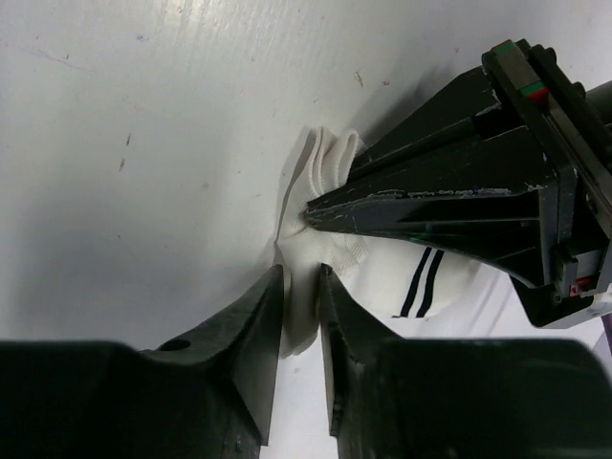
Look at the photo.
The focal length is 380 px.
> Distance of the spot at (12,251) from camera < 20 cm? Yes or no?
Yes.
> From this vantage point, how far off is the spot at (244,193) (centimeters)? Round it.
14
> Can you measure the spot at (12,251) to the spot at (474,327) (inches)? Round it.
12
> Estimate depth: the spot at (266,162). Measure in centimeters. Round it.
14
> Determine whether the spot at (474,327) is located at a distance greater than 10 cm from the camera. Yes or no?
Yes.
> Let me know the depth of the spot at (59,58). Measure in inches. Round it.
4
